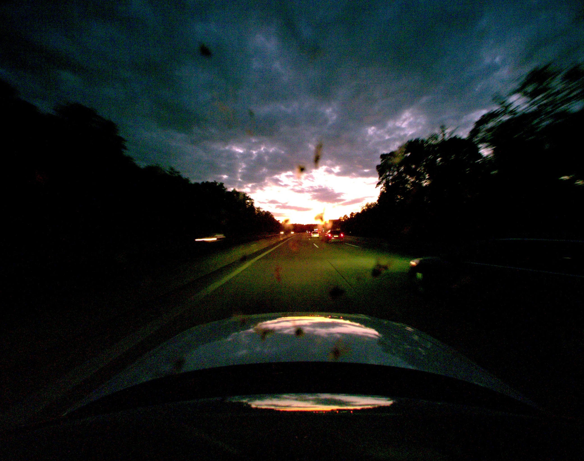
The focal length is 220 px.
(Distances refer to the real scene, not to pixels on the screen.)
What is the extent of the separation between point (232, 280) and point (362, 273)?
4.52 m

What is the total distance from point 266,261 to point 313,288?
19.8 ft

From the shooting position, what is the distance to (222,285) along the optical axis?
6412 mm

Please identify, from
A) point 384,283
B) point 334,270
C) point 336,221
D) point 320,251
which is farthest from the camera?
point 336,221

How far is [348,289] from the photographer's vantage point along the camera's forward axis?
5.77m

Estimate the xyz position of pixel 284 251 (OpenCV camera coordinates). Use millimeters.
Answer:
(-893, 1714, 17062)

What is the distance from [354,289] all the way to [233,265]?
249 inches

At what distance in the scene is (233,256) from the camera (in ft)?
38.2

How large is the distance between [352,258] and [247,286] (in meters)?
7.38

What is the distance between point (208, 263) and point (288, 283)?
3.72 metres

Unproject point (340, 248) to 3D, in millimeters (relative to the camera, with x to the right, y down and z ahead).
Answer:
(3885, 1683, 19207)

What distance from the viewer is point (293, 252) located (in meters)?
15.9

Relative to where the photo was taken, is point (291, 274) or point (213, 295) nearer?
point (213, 295)

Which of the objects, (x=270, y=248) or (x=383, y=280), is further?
(x=270, y=248)

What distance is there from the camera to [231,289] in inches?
231

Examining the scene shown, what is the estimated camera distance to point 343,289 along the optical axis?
573 centimetres

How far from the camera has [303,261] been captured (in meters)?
11.0

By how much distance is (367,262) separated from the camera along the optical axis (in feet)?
34.6

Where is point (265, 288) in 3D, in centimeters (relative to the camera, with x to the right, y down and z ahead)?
(-84, 159, 593)

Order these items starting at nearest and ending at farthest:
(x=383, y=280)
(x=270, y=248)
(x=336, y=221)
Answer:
(x=383, y=280)
(x=270, y=248)
(x=336, y=221)

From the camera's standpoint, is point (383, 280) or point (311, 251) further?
point (311, 251)

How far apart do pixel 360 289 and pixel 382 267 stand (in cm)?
373

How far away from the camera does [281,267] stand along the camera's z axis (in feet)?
31.3
